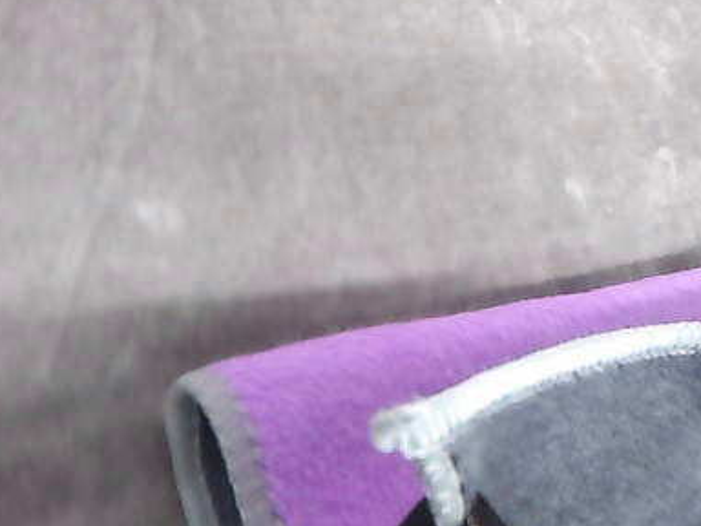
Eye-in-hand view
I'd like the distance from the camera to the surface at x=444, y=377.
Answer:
About 186 mm
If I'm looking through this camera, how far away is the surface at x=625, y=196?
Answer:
About 260 mm
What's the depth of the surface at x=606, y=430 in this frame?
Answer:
About 174 mm
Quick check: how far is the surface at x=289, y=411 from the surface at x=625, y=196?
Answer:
About 148 mm
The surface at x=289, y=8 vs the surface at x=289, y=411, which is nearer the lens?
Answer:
The surface at x=289, y=411
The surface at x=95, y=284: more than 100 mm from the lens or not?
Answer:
Yes
